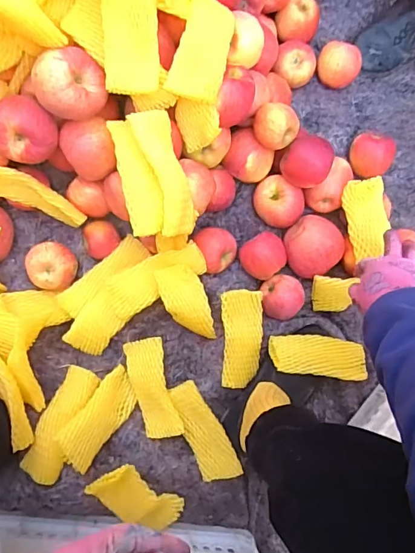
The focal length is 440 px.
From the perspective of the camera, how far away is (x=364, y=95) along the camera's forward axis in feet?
2.50

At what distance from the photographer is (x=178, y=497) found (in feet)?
2.15

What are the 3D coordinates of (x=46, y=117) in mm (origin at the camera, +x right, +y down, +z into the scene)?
(-202, -199, 550)

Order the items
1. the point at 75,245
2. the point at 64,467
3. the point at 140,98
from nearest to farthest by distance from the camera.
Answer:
the point at 140,98 → the point at 64,467 → the point at 75,245

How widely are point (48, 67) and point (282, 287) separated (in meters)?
0.42

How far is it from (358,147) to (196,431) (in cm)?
51.1

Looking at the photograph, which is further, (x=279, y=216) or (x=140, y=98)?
(x=279, y=216)

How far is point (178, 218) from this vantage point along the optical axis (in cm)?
52.9

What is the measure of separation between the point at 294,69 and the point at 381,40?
17.9 centimetres

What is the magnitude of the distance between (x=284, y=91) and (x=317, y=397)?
0.49m

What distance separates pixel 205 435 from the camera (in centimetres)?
64.9

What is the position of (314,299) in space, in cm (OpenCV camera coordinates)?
(16.7, 3.5, 68.5)

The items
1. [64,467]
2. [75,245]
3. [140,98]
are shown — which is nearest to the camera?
[140,98]

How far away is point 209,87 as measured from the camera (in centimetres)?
53.1

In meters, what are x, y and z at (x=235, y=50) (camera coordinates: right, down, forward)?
(0.037, -0.294, 0.572)

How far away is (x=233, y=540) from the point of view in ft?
2.21

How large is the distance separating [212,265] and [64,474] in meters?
0.36

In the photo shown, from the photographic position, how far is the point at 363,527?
0.40 m

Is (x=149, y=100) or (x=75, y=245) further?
(x=75, y=245)

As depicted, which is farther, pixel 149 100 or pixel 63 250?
pixel 63 250

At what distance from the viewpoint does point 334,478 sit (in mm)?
440

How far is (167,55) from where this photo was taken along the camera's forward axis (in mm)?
533

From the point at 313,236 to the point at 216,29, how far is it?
1.010 feet
